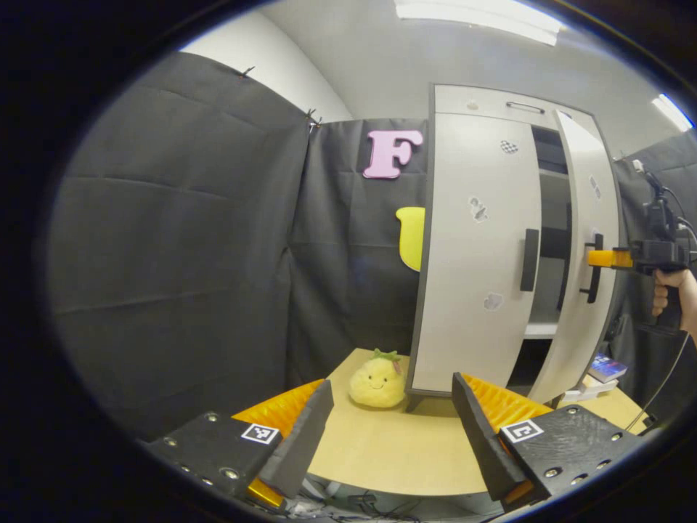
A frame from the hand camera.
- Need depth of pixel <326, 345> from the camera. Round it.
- 1.04 m
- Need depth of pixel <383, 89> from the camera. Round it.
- 1.84 m
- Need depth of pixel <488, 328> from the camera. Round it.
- 0.41 m
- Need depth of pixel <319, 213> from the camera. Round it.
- 1.02 m
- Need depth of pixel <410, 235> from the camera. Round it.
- 0.90 m
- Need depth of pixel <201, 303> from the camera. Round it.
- 0.64 m
